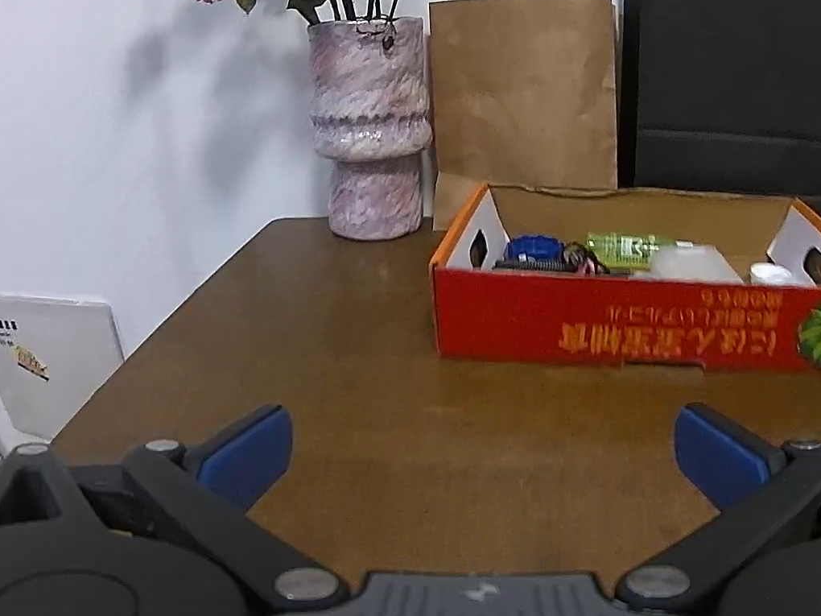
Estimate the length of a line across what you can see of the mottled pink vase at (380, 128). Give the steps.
Physical size ≈ 12.6 cm
Edge pixels: (314, 134), (430, 125)
Size in pixels = √((430 - 314)² + (134 - 125)²) = 116 px
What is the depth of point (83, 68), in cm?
70.6
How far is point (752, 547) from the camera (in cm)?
6.4
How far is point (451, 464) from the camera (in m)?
0.323
